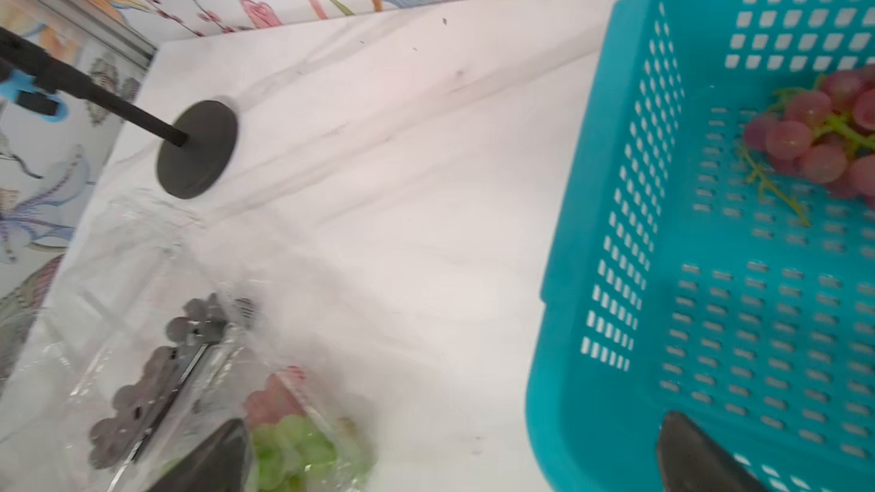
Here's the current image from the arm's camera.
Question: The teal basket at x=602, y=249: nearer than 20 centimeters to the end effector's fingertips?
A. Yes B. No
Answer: A. Yes

